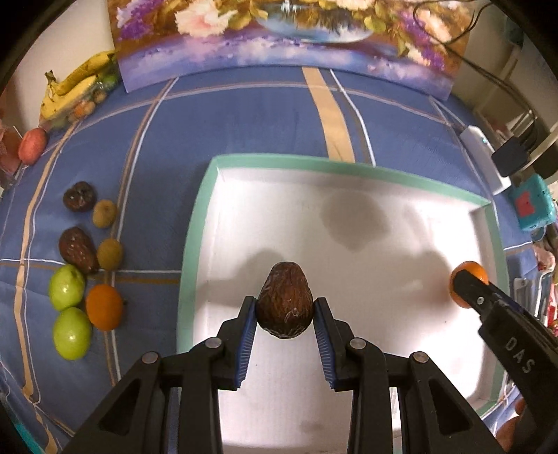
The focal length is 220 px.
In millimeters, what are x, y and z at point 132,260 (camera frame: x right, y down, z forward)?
(-122, 12, 143)

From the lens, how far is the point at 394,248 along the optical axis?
0.512 ft

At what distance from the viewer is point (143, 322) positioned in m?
0.130

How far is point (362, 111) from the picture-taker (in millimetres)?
200

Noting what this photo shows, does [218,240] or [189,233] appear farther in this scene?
[218,240]

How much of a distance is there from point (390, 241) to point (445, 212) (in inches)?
3.43

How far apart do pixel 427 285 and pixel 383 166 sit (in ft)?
0.378

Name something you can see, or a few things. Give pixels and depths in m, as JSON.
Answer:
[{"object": "brown avocado", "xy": [284, 304], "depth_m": 0.099}, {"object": "tray", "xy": [195, 223], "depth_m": 0.127}]

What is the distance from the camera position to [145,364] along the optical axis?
0.057 metres

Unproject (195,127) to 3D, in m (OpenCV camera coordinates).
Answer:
(-0.088, -0.120, 0.181)

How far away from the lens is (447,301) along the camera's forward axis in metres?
0.145

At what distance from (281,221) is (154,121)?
0.198 meters

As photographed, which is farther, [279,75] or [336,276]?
[279,75]

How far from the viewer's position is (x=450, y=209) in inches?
6.80

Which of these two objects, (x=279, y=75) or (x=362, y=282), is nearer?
(x=362, y=282)

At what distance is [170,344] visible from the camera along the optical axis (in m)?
0.127

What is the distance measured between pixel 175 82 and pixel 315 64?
0.209 m

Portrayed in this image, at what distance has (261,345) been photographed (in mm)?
130
